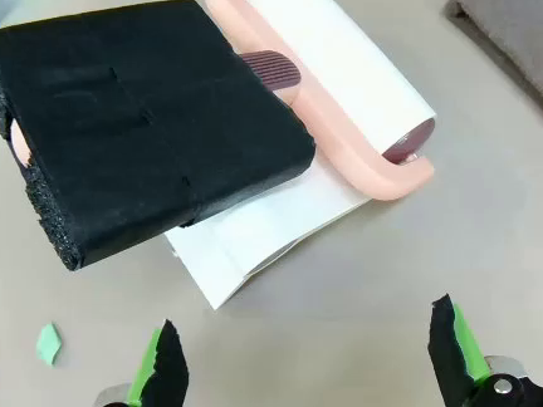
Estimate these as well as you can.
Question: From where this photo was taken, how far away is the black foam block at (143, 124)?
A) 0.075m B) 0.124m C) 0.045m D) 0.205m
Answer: B

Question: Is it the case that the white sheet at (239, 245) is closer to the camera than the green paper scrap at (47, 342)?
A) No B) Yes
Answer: B

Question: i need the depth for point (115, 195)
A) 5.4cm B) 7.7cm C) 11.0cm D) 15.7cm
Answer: C

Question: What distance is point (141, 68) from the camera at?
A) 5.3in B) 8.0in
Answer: A

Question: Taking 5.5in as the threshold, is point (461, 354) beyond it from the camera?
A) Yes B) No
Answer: B

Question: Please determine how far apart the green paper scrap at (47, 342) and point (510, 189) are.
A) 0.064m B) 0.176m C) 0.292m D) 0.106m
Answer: C

